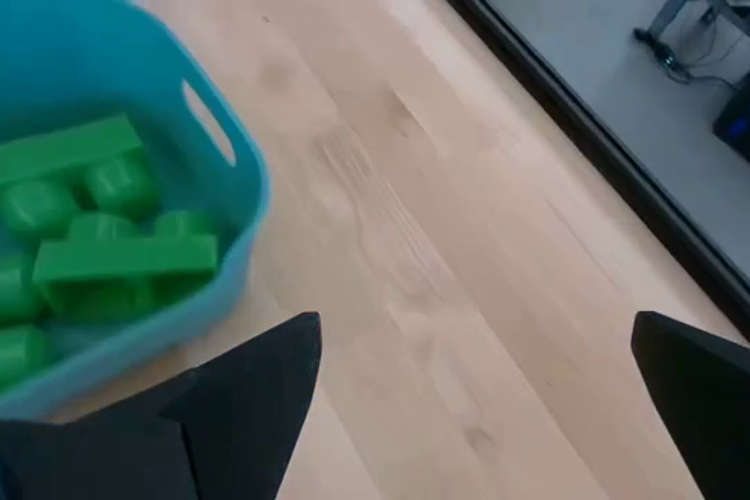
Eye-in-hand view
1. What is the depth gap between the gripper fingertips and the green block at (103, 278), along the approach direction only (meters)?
0.076 meters.
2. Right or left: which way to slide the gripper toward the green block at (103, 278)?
Left.
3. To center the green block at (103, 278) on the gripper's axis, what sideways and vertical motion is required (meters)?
Left by 0.150 meters, then down by 0.021 meters.
